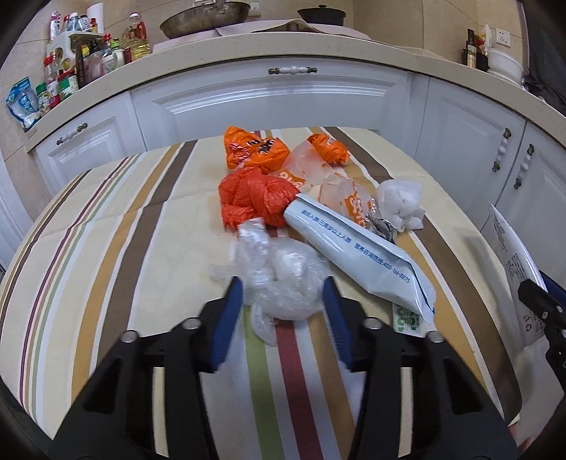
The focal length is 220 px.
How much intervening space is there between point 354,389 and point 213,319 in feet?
0.297

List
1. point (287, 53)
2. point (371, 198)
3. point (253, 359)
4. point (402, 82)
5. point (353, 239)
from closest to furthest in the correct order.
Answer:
1. point (253, 359)
2. point (353, 239)
3. point (371, 198)
4. point (287, 53)
5. point (402, 82)

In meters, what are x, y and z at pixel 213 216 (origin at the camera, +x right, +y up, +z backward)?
(-0.072, 0.013, -0.214)

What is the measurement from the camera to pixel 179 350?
0.060 meters

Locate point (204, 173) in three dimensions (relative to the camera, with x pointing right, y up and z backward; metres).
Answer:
(-0.110, 0.076, -0.282)

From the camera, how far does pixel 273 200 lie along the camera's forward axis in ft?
0.545

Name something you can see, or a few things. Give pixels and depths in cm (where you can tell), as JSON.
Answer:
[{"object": "clear plastic wad", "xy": [279, 283]}, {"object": "table", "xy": [106, 230], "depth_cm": 20.6}]

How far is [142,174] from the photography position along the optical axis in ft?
1.014

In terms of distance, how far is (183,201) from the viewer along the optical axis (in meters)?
0.235

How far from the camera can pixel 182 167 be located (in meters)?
0.308

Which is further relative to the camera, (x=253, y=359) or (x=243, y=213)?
(x=243, y=213)

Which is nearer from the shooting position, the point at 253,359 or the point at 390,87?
the point at 253,359

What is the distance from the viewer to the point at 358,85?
0.490 meters

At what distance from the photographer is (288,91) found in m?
0.467

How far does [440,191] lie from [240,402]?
310 millimetres

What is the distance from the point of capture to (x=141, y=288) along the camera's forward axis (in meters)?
0.151

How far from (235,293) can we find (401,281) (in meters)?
0.098

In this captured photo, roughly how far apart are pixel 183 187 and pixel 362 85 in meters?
0.547
